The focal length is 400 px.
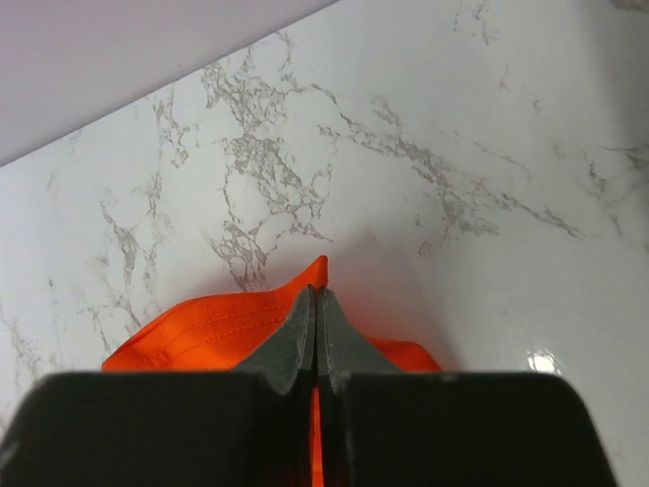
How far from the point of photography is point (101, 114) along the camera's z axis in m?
0.246

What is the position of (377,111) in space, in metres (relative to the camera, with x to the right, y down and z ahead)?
(0.025, -0.061, 0.181)

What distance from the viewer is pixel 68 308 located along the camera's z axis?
0.251m

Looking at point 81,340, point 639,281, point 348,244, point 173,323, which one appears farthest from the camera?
point 81,340

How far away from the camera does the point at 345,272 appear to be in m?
0.185

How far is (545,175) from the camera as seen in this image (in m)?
0.156

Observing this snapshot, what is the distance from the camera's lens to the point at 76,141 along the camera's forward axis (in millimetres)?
253

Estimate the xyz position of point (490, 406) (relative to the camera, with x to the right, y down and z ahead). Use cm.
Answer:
(1.4, 1.3, 3.2)

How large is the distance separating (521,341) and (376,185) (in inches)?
3.49

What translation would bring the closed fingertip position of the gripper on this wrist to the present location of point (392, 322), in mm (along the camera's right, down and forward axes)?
(33, 14, 27)

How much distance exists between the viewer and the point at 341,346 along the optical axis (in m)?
0.092

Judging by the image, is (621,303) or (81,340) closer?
(621,303)

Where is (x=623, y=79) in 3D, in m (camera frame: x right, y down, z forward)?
(0.113, -0.062, 0.147)

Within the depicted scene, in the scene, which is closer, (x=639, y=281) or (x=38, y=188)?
(x=639, y=281)

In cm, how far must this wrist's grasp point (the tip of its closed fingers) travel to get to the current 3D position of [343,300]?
3.8

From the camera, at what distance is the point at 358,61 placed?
0.185 metres

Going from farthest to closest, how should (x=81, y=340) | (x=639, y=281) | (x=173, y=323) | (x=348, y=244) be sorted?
(x=81, y=340), (x=173, y=323), (x=348, y=244), (x=639, y=281)

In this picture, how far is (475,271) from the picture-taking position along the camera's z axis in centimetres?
16.4

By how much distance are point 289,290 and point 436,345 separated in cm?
7.1

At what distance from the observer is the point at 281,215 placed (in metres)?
0.197

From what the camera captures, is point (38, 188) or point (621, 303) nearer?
point (621, 303)

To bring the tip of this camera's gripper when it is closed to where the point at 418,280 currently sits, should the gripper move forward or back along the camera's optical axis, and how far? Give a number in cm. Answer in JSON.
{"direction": "forward", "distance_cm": 2.3}

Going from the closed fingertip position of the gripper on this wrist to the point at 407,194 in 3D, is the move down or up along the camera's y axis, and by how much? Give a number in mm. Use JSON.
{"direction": "up", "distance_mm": 43}

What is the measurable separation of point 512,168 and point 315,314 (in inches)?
4.07

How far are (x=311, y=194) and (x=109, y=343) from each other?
0.513 ft

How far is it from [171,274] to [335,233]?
99 millimetres

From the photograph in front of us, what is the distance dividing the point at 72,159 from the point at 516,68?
25.9 cm
